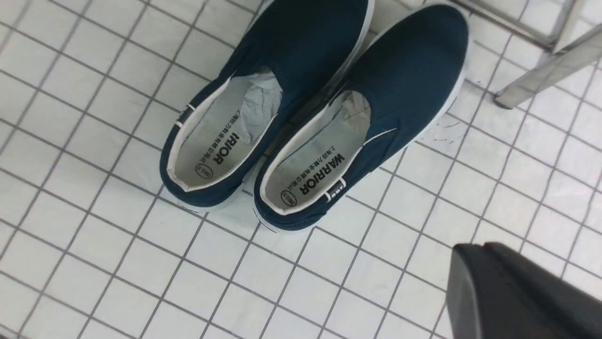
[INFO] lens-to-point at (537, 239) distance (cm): 41.0
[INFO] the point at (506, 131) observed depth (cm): 41.5
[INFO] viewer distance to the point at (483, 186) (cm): 40.9
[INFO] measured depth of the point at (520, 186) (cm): 41.2
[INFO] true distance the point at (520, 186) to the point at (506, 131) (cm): 5.5
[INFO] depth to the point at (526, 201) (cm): 41.2
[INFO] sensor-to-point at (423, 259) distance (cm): 40.0
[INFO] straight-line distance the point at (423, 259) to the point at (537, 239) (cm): 11.4
